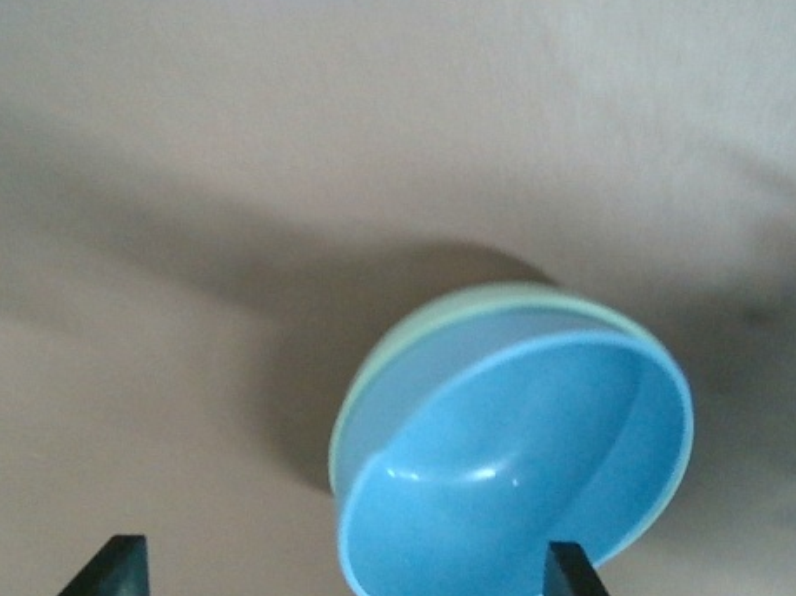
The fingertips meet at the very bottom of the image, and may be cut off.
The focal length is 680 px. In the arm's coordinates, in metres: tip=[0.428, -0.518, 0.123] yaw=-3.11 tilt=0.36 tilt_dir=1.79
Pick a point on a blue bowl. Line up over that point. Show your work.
Blue bowl: at (517, 419)
Going straight down, the gripper lands at: (341, 344)
Offset right in the picture ≈ 0.073 m
Offset up in the picture ≈ -0.033 m
Picture right, in the arm's axes = (cos(yaw), sin(yaw)) = (cos(-3.11), sin(-3.11)) = (-1.000, -0.032)
Picture up, in the arm's axes = (-sin(yaw), cos(yaw)) = (0.032, -1.000)
Move = offset right × picture right + offset up × picture up = 0.073 × (-1.000, -0.032) + (-0.033) × (0.032, -1.000) = (-0.074, 0.031) m
Goal = tip + move = (0.428, -0.518) + (-0.074, 0.031) = (0.354, -0.487) m
Length of the move = √((-0.074)² + 0.031²) = 0.080 m
Lined up to begin with (within 0.02 m)? 0.080 ≥ 0.02, so no
